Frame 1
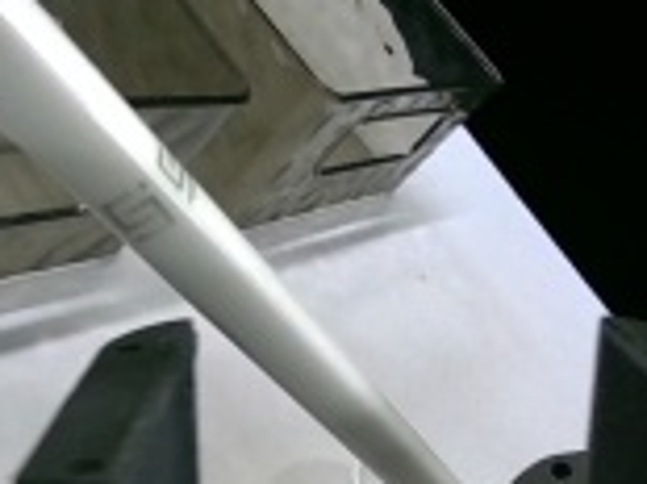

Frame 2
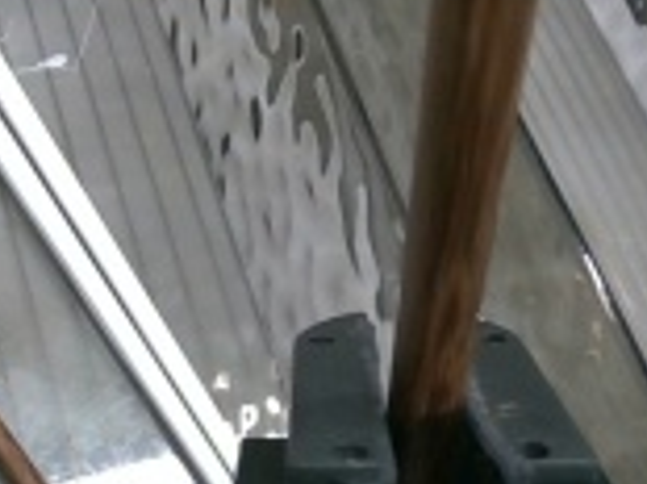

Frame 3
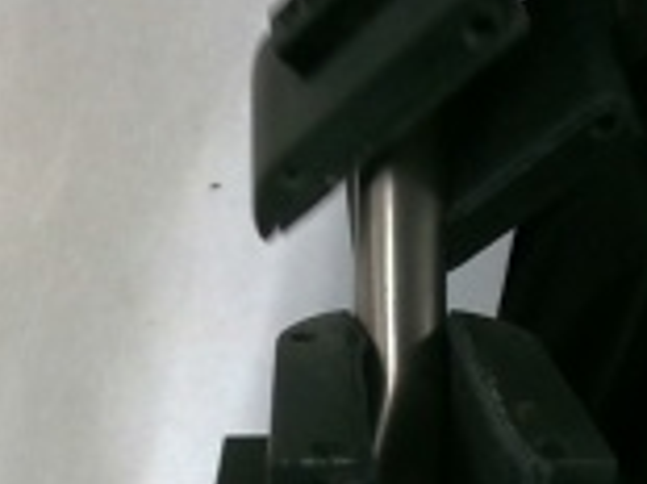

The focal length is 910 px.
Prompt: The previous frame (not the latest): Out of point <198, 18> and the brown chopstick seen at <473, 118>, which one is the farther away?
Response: Point <198, 18> is deeper.

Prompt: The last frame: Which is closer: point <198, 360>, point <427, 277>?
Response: I'd say point <427, 277>.

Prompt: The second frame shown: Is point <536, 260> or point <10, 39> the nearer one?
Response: Point <536, 260>, I think.

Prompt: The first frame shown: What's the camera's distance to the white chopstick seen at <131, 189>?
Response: Close to 7.8 cm.

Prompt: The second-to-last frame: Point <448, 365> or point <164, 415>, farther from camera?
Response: Point <164, 415> is further.

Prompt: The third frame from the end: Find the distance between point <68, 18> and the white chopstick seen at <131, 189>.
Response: My estimate is 25.0 cm.

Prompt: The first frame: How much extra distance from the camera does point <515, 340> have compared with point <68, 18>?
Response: I'd say 13.5 cm.

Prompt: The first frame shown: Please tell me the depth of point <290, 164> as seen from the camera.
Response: The camera is 33.3 cm from point <290, 164>.

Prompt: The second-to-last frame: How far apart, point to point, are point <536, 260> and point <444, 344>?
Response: About 13.6 cm, straight-line.

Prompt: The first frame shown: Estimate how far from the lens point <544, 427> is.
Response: Looks like 41.0 cm.

